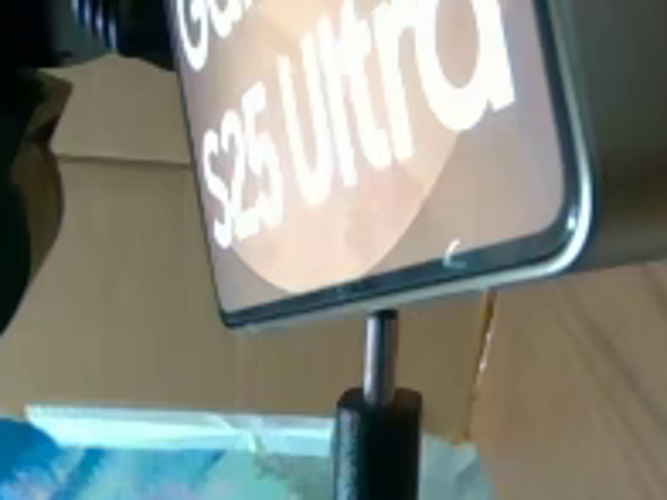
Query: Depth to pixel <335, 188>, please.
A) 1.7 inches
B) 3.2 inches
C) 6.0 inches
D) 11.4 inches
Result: B
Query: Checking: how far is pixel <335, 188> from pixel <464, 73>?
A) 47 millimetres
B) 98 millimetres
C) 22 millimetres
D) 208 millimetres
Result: C
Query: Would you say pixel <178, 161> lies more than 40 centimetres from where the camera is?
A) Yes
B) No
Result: A
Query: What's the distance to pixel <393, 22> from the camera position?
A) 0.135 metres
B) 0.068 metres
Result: B
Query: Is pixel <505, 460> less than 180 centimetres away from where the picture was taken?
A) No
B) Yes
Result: B
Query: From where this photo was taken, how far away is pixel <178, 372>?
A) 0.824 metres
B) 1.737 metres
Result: A
